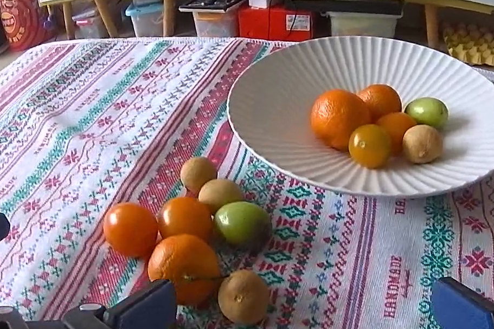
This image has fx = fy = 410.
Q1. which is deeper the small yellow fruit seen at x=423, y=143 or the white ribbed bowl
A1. The white ribbed bowl.

